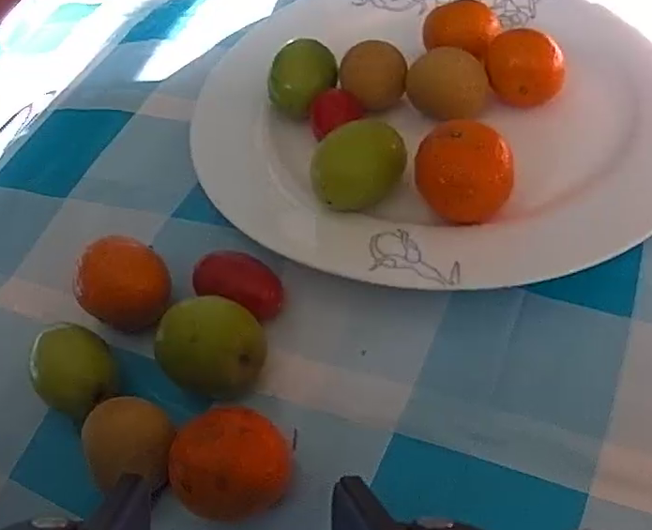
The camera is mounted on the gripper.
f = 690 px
Please report the distance between the lens and point (401, 438).
A) 0.269 m
B) 0.186 m
C) 0.128 m
Answer: B) 0.186 m
Please report the distance between the lens and the green fruit at (209, 345).
A) 0.087 m
B) 0.129 m
C) 0.058 m
D) 0.192 m
Answer: D) 0.192 m
Please report the distance between the lens and the brown fruit at (125, 437).
A) 0.120 m
B) 0.181 m
C) 0.273 m
Answer: B) 0.181 m
Please report the distance between the lens and the white plate at (638, 165).
A) 0.217 m
B) 0.390 m
C) 0.701 m
Answer: A) 0.217 m
Please report the distance between the lens and point (228, 132).
A) 0.266 m
B) 0.838 m
C) 0.472 m
D) 1.487 m
Answer: A) 0.266 m
